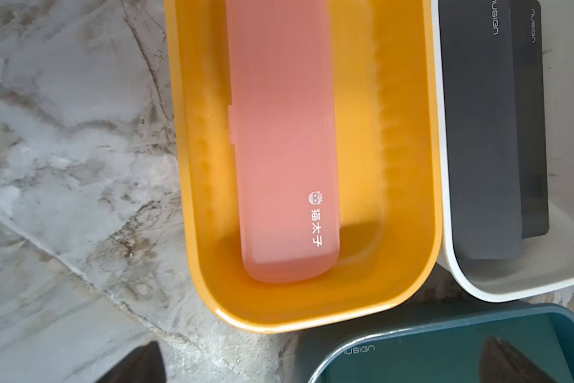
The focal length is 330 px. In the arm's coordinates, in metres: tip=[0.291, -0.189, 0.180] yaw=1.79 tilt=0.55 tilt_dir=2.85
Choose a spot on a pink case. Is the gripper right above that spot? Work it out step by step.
Pink case: pixel (281, 122)
Spot straight below the gripper: (263, 251)
Error right in the image ≈ 0.012 m
Error up in the image ≈ 0.085 m
Image right, in the arm's axes = (cos(yaw), sin(yaw)) = (cos(1.79), sin(1.79)) = (-0.217, 0.976)
Image up, in the arm's axes = (-sin(yaw), cos(yaw)) = (-0.976, -0.217)
Move = error right · image right + error up · image up = 0.012 · (-0.217, 0.976) + 0.085 · (-0.976, -0.217) = (-0.086, -0.007) m
Goal = tip + move = (0.291, -0.189) + (-0.086, -0.007) = (0.205, -0.196) m
Distance to move = √((-0.086)² + (-0.007)²) = 0.086 m
Lined up (within 0.02 m)? 0.086 ≥ 0.02, so no
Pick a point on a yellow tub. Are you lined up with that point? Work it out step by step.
Yellow tub: pixel (176, 71)
Spot straight below the gripper: (263, 251)
Error right in the image ≈ -0.053 m
Error up in the image ≈ 0.103 m
Image right, in the arm's axes = (cos(yaw), sin(yaw)) = (cos(1.79), sin(1.79)) = (-0.217, 0.976)
Image up, in the arm's axes = (-sin(yaw), cos(yaw)) = (-0.976, -0.217)
Move = error right · image right + error up · image up = -0.053 · (-0.217, 0.976) + 0.103 · (-0.976, -0.217) = (-0.089, -0.074) m
Goal = tip + move = (0.291, -0.189) + (-0.089, -0.074) = (0.202, -0.263) m
Distance to move = √((-0.089)² + (-0.074)²) = 0.116 m
Lined up (within 0.02 m)? 0.116 ≥ 0.02, so no
